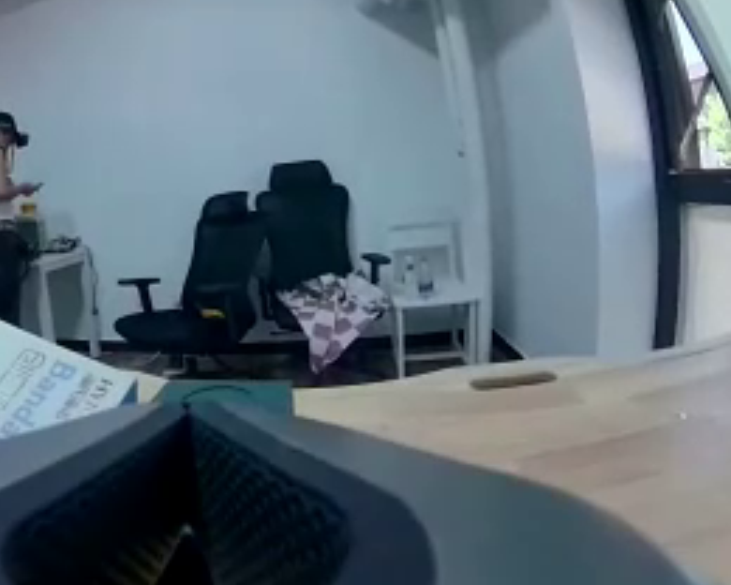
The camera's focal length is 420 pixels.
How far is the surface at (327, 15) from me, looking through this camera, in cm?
Close to 221.9 cm.
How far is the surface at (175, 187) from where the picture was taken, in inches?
It's about 90.6 in away.
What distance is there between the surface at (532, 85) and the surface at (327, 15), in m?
The distance is about 1.280 m.
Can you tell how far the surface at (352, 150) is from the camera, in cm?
Somewhere near 239.5 cm.
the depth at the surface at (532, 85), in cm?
The camera is 172.5 cm from the surface at (532, 85).
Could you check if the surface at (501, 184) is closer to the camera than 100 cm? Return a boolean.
false
